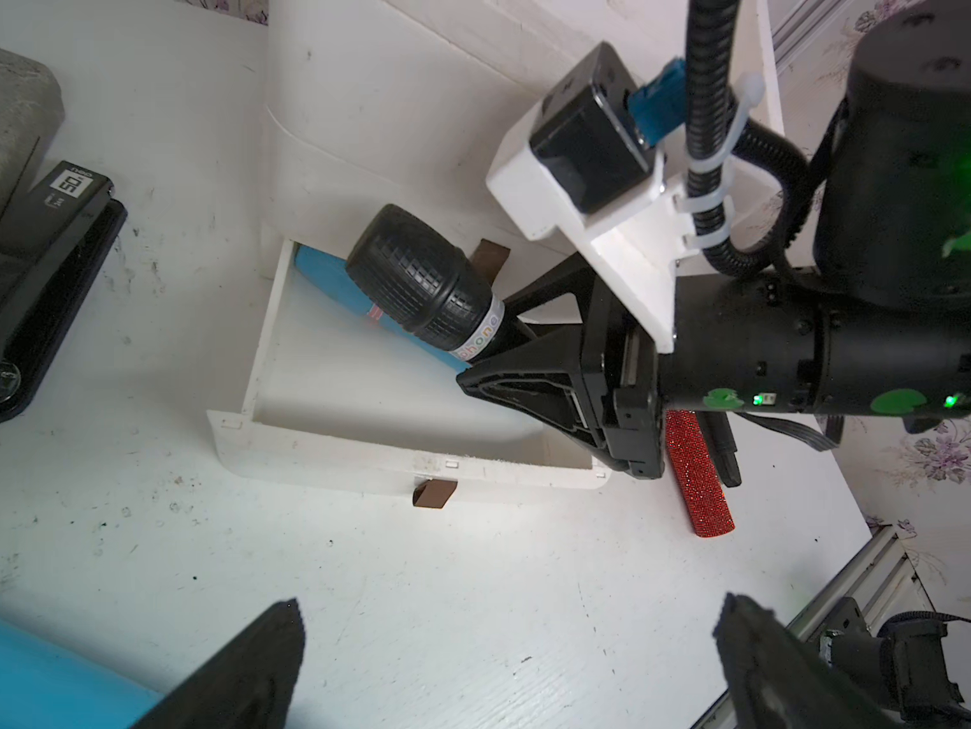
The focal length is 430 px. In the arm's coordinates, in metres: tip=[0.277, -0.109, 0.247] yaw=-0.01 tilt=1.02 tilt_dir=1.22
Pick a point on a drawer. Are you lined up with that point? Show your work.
Drawer: pixel (333, 457)
Going straight down, the gripper lands at: (346, 612)
Gap right in the picture ≈ -0.031 m
Gap up in the picture ≈ 0.073 m
Picture right, in the arm's axes = (cos(yaw), sin(yaw)) = (cos(-0.01), sin(-0.01)) = (1.000, -0.010)
Picture up, in the arm's axes = (-sin(yaw), cos(yaw)) = (0.010, 1.000)
Move = gap right × picture right + gap up × picture up = -0.031 × (1.000, -0.010) + 0.073 × (0.010, 1.000) = (-0.030, 0.073) m
Target = tip + move = (0.277, -0.109) + (-0.030, 0.073) = (0.247, -0.036) m
Length of the move = √((-0.030)² + 0.073²) = 0.079 m
Lined up (within 0.02 m)? 0.079 ≥ 0.02, so no
